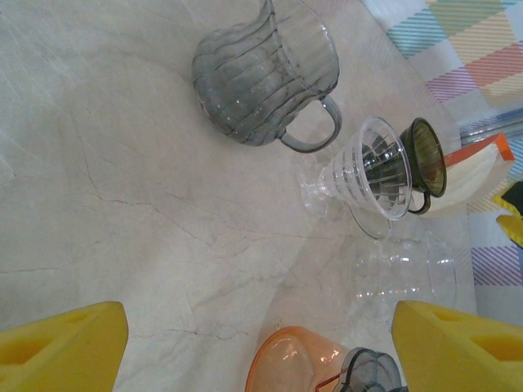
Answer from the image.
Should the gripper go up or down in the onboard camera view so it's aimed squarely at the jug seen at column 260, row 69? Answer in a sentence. Going by the hand-eye camera, the hand must shift toward the jug seen at column 260, row 69 up.
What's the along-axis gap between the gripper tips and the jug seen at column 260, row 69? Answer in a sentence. Depth-wise, along the approach, the jug seen at column 260, row 69 lies in front of the fingers by 18.5 cm.
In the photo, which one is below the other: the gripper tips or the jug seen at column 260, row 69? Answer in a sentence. In the photo, the gripper tips are below the jug seen at column 260, row 69.
